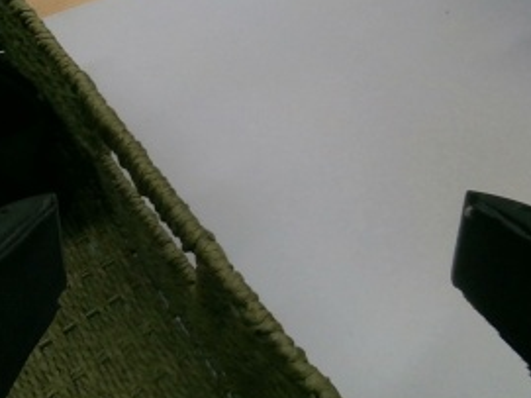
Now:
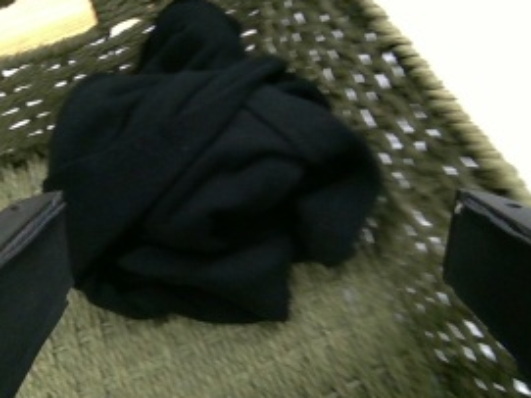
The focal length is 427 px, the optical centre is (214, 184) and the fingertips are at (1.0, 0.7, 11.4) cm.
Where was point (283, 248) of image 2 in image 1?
out of view
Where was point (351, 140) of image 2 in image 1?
[8, 87]
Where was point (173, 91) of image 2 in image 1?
out of view
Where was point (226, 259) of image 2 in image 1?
out of view
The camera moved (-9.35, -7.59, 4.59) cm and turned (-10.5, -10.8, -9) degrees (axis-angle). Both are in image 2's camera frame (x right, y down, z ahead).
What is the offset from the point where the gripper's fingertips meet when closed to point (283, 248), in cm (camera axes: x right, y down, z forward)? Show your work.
Same point in image 1: out of view, so can't triangulate
Depth: about 17.1 cm
Right of the camera = (x - centre x) * depth / focal length = (283 - 214) * 17.1 / 427 = 2.8 cm
Down from the camera = (y - centre y) * depth / focal length = (248 - 184) * 17.1 / 427 = 2.6 cm
From the fingertips = (right, down, depth) - fingertips = (2.8, 2.6, 17.1) - (1.0, 0.7, 11.4) = (1.8, 1.9, 5.7) cm
Would the fingertips close on that exact spot? no
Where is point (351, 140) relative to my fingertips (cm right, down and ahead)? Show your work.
Same point in image 1: (8, 87)
Lens distortion: small
Without the rotation = (8, 87) rotated by (10.5, 10.8, 9) degrees = (113, -16)
Shift in x = 113 - 351 = -238 px
Pixels from centre = 113 - 214 = -101 px
Depth = (focal length * move right - pixels from centre * move ahead) / shift = (427 * (-9.35) - (-101) * 4.59) / (-238) = (-3992.45 - (-463.59)) / (-238) = -3528.86 / (-238) = 14.8 cm
Right of the camera = (x - centre x) * depth / focal length = (351 - 214) * 14.8 / 427 = 4.7 cm
Down from the camera = (y - centre y) * depth / focal length = (140 - 184) * 14.8 / 427 = -1.5 cm
From the fingertips = (right, down, depth) - fingertips = (4.7, -1.5, 14.8) - (1.0, 0.7, 11.4) = (3.7, -2.2, 3.4) cm
Would the fingertips close on that exact spot? no
